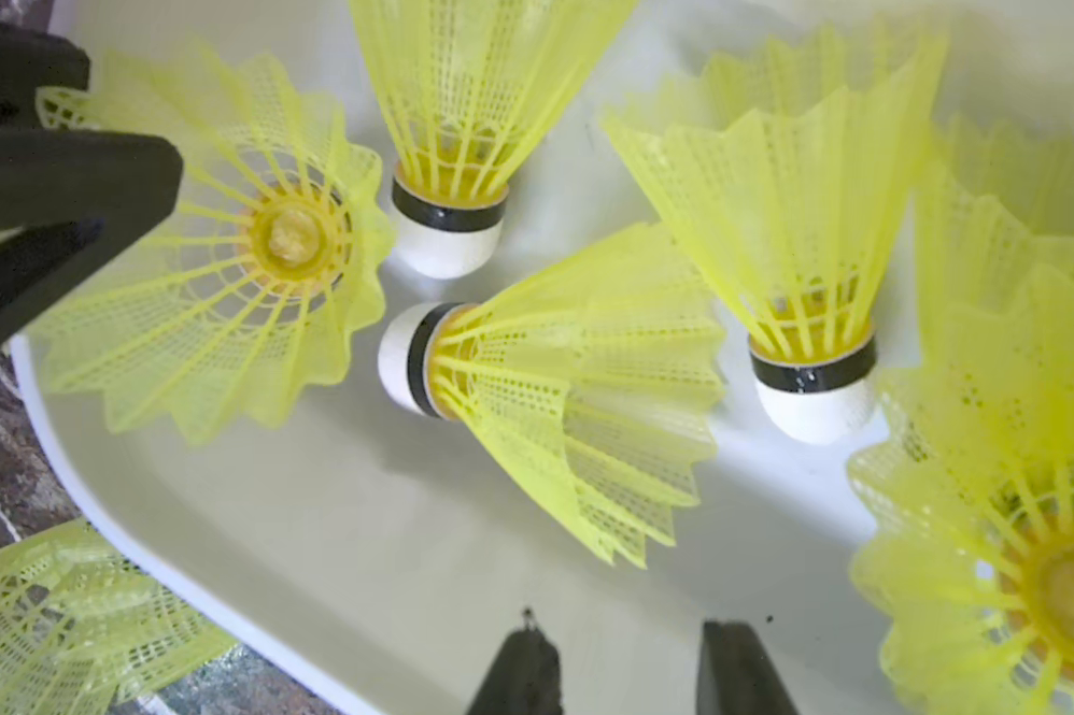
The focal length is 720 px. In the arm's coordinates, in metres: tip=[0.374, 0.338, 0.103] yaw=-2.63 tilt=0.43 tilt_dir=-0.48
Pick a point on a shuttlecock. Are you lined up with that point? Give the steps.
Shuttlecock: pixel (485, 2)
Going straight down, the gripper lands at: (710, 458)
Error right in the image ≈ -0.040 m
Error up in the image ≈ 0.089 m
Image right, in the arm's axes = (cos(yaw), sin(yaw)) = (cos(-2.63), sin(-2.63)) = (-0.872, -0.490)
Image up, in the arm's axes = (-sin(yaw), cos(yaw)) = (0.490, -0.872)
Move = error right × image right + error up × image up = -0.040 × (-0.872, -0.490) + 0.089 × (0.490, -0.872) = (0.078, -0.058) m
Target = tip + move = (0.374, 0.338) + (0.078, -0.058) = (0.452, 0.280) m
Length of the move = √(0.078² + (-0.058)²) = 0.097 m
Lined up (within 0.02 m)? 0.097 ≥ 0.02, so no
